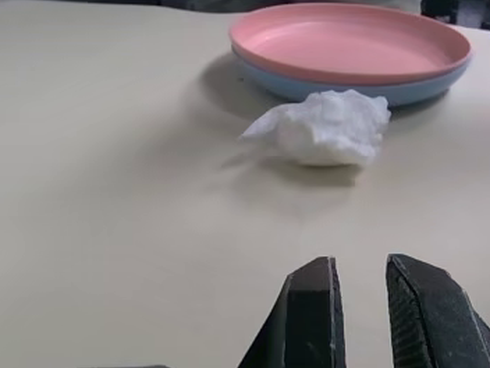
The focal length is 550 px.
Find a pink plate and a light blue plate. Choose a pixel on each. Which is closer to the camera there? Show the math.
Pink plate: at (348, 45), depth ≈ 49.2 cm
Light blue plate: at (284, 87), depth ≈ 37.9 cm
Comparison: 37.9 < 49.2
Closer to the camera: light blue plate
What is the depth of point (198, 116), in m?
0.390
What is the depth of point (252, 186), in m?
0.318
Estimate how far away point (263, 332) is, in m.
0.075
